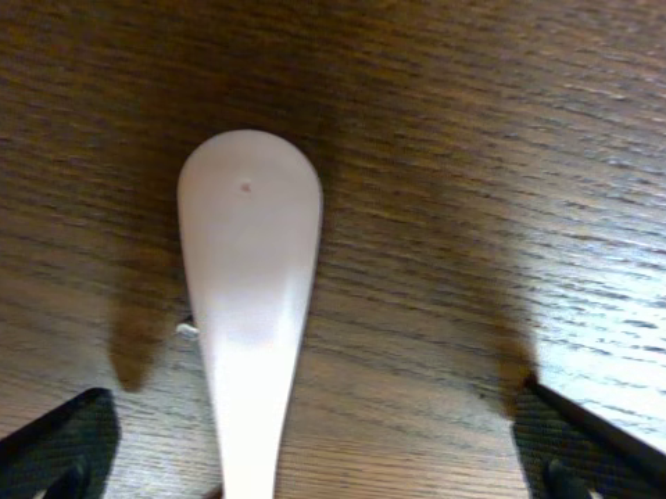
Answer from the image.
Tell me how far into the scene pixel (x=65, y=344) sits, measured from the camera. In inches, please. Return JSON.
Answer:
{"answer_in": 3.6}
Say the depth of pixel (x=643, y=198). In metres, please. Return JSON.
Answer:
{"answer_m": 0.075}
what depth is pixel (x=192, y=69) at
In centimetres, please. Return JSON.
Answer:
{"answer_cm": 6.5}
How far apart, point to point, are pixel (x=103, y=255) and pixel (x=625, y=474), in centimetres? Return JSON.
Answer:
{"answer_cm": 9.0}
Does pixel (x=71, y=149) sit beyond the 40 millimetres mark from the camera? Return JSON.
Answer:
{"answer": true}
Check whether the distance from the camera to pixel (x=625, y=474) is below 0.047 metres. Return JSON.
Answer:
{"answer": false}
